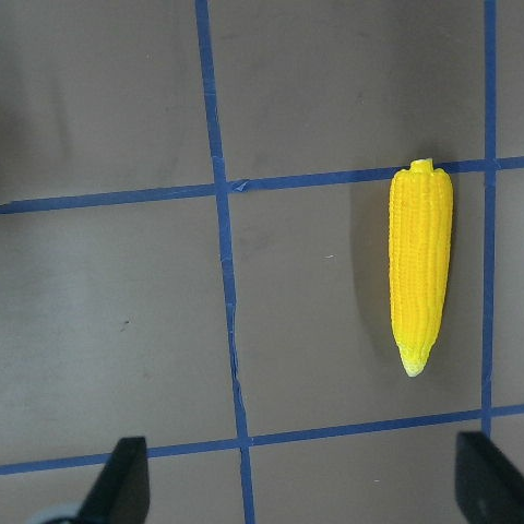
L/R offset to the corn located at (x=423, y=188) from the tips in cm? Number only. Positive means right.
+11.4
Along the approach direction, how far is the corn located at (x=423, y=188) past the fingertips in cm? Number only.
25.4
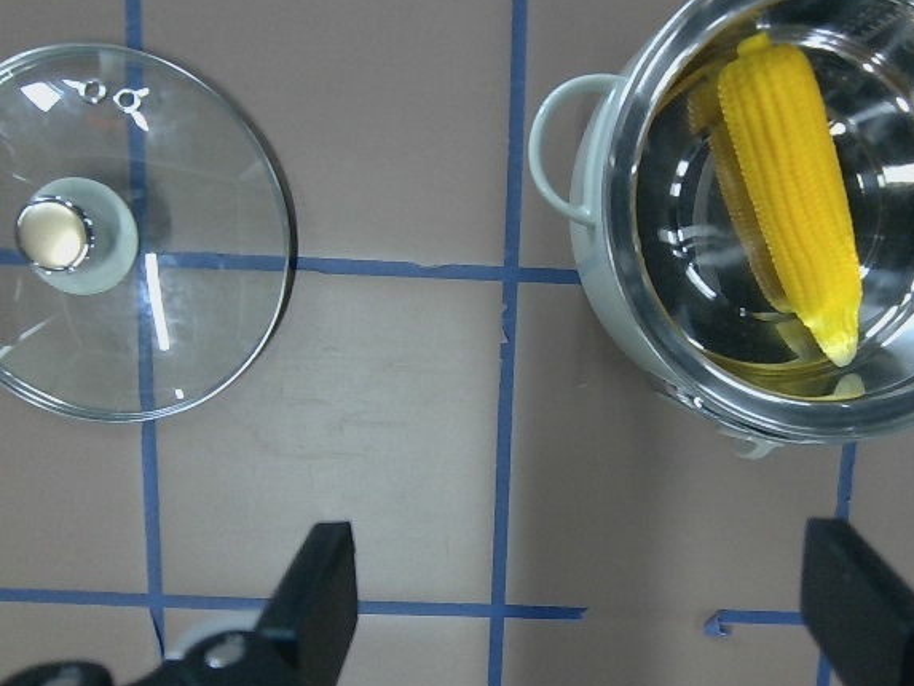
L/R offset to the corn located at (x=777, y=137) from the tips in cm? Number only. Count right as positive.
+11.3
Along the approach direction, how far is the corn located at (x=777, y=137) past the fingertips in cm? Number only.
25.3
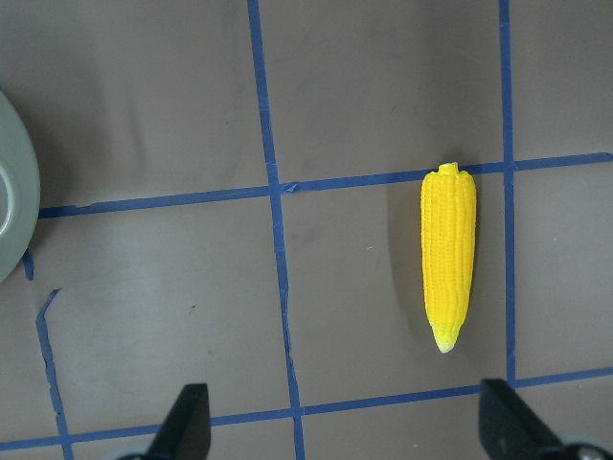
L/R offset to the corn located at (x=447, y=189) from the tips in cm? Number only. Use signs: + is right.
+11.3
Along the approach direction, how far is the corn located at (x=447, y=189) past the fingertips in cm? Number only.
25.6
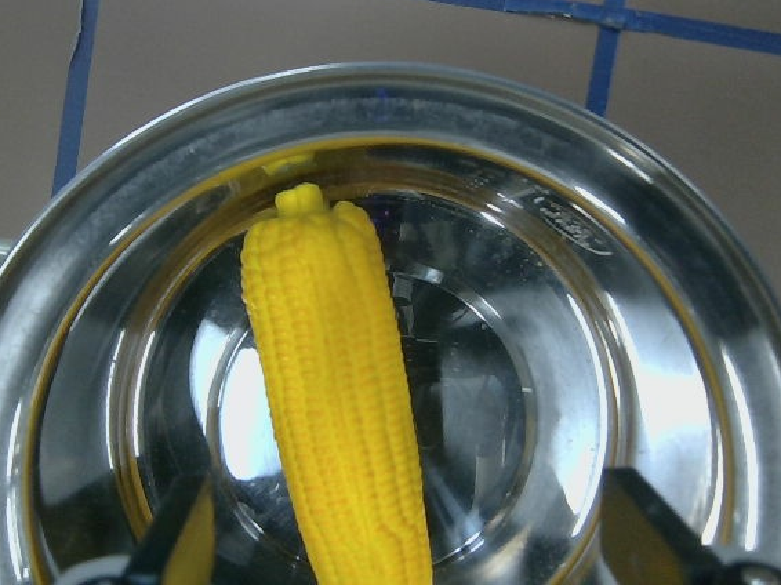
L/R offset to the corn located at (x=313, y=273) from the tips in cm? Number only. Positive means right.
-2.5
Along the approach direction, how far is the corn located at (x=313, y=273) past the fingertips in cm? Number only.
4.0
